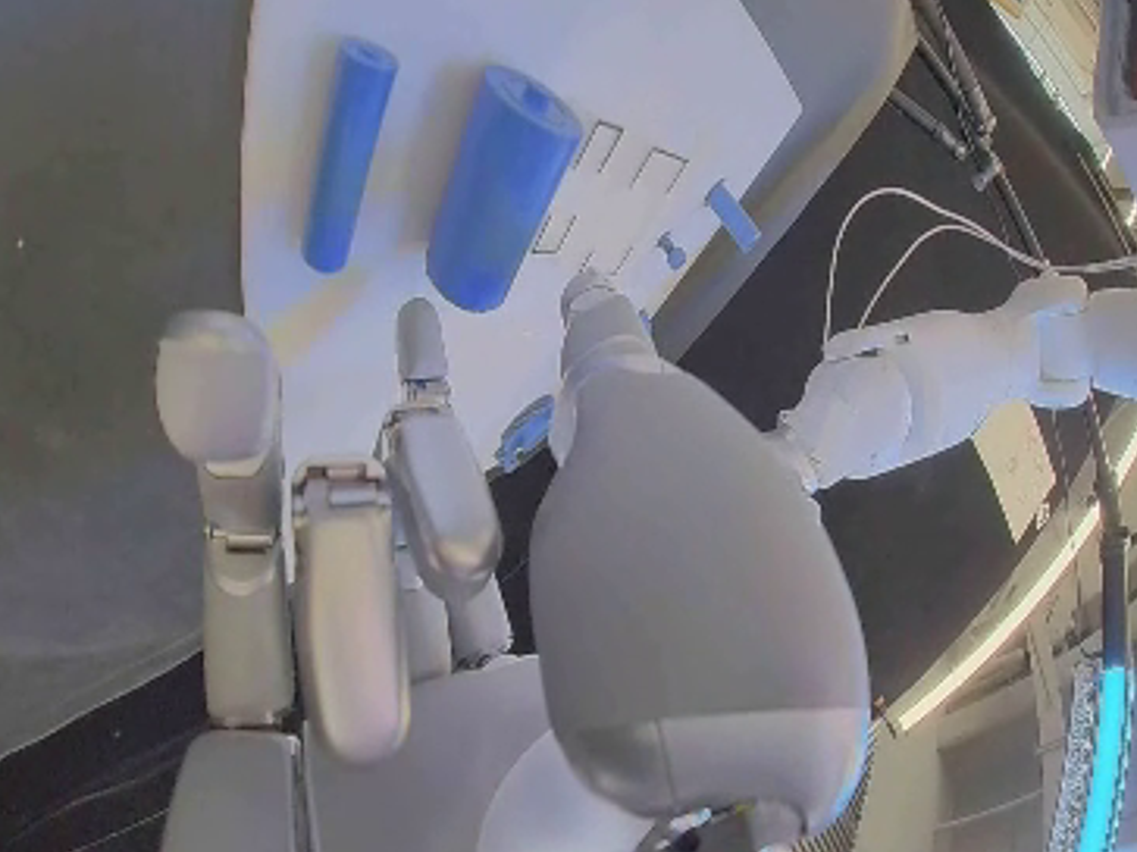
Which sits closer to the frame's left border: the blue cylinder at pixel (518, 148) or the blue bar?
the blue cylinder

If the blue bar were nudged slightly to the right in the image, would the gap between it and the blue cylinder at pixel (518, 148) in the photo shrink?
no

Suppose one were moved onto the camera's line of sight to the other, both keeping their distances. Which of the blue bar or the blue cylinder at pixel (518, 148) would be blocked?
the blue bar

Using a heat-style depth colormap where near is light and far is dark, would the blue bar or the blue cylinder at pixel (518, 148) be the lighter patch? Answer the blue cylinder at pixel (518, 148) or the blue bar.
the blue cylinder

